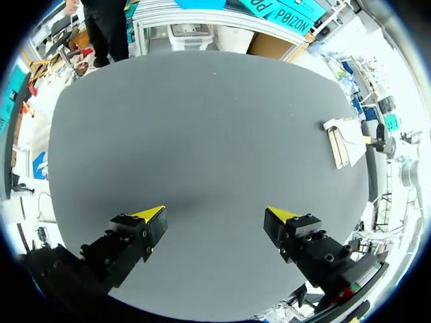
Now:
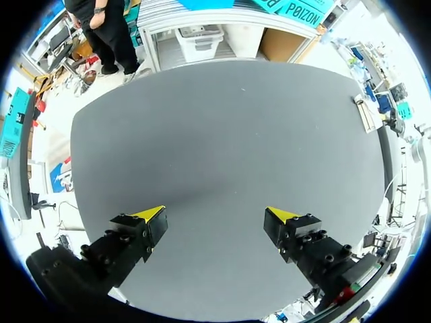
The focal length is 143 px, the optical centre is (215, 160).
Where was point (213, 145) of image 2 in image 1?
[178, 118]
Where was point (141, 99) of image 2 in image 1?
[121, 77]
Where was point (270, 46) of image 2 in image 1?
[259, 51]
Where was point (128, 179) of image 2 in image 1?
[95, 147]
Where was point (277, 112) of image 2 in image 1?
[247, 95]
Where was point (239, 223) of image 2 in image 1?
[200, 201]
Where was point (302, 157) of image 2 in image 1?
[274, 140]
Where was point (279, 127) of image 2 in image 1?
[249, 108]
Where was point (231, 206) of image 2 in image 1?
[192, 181]
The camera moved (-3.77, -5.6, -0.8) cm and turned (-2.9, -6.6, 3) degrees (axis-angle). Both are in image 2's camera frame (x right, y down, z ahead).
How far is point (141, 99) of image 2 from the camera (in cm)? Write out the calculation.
Same point in image 1: (121, 77)
Lens distortion: too large to triangulate
Estimated depth ≈ 24.0 cm
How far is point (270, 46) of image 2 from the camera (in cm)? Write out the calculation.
Same point in image 1: (259, 51)
Lens distortion: too large to triangulate
Estimated depth ≈ 89.9 cm
